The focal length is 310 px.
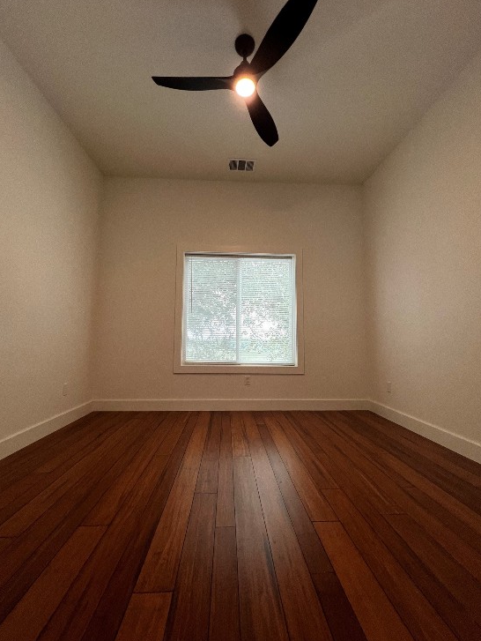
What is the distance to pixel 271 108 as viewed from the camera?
8.81ft

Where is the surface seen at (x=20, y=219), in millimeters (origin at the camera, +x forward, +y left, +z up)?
(2291, 1662, 766)

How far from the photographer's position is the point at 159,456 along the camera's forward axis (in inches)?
82.7

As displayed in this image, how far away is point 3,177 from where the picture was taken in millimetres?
2103

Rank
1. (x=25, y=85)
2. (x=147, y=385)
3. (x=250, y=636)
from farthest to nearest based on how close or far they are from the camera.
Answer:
(x=147, y=385) → (x=25, y=85) → (x=250, y=636)

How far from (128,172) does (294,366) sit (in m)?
3.14

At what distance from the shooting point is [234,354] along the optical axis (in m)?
3.79

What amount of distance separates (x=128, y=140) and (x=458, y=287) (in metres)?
3.34

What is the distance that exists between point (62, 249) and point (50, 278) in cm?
37

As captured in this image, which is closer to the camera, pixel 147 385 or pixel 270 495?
pixel 270 495

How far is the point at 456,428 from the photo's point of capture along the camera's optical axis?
2.30 m

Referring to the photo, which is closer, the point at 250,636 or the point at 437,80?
the point at 250,636

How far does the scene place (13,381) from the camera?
2.22m

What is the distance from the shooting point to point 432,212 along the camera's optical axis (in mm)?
2643

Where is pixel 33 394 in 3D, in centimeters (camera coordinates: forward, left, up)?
(246, 168, -60)

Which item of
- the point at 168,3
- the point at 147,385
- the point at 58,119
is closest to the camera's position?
the point at 168,3

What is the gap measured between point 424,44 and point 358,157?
1.31 metres

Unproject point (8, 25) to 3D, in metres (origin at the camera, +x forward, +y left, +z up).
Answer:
(1.99, 1.53, 1.94)

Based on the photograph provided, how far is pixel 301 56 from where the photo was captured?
86.1 inches

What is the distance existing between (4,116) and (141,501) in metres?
2.64

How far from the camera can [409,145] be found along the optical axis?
300cm

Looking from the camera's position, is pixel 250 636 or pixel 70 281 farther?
pixel 70 281

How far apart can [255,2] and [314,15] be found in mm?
382
